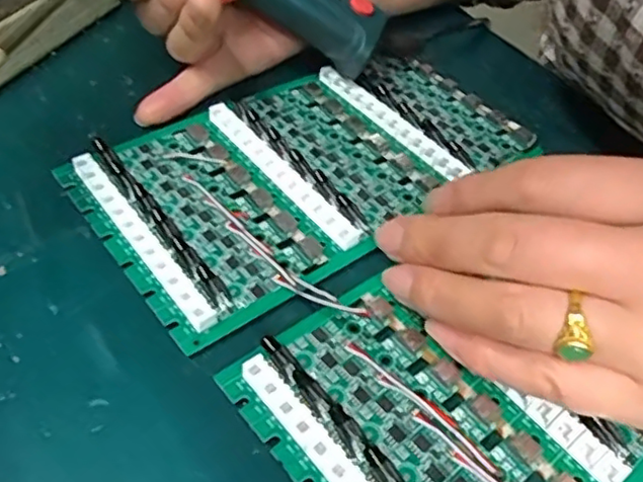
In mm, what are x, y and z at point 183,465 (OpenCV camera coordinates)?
(-40, 66, 184)

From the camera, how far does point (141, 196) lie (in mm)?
241

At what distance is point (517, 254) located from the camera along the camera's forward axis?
0.174m

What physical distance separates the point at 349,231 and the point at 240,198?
47 mm

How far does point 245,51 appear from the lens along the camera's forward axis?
30.1 centimetres

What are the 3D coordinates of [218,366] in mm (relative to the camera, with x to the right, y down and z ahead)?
(-34, 41, 205)

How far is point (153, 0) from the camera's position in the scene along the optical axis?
256 mm

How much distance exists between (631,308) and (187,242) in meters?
0.150

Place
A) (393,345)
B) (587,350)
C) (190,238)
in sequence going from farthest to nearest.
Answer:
(190,238)
(393,345)
(587,350)

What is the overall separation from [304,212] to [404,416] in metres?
0.091

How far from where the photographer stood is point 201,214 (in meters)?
0.245

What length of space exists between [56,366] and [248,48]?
6.81 inches

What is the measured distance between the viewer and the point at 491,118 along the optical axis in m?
0.304

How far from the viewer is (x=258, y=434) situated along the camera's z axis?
0.190 m

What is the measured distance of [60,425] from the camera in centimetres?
18.9

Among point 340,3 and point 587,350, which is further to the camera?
point 340,3

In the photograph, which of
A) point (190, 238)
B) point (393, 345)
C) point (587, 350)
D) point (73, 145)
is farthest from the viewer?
point (73, 145)

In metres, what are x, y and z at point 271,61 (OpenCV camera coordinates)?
(-0.025, -0.090, 0.314)

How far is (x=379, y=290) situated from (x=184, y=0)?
137mm

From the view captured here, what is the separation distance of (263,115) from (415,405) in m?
0.152

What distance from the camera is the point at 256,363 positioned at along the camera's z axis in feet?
0.654

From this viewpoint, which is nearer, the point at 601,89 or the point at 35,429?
the point at 35,429
